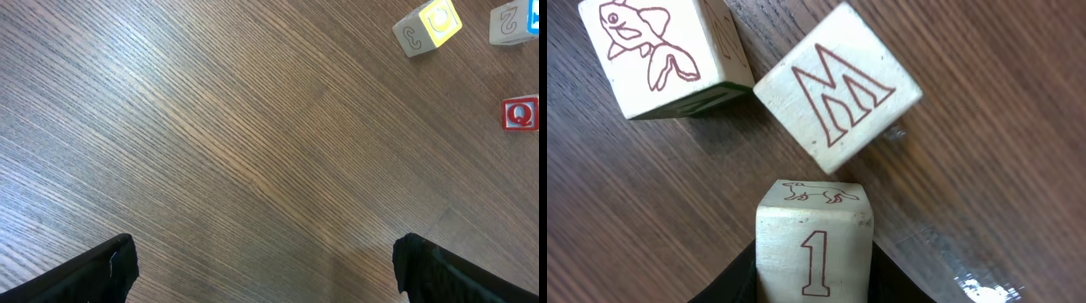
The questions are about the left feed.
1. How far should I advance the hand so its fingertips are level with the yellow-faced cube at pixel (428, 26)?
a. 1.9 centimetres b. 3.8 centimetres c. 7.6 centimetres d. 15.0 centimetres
d
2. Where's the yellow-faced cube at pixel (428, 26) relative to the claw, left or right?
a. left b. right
b
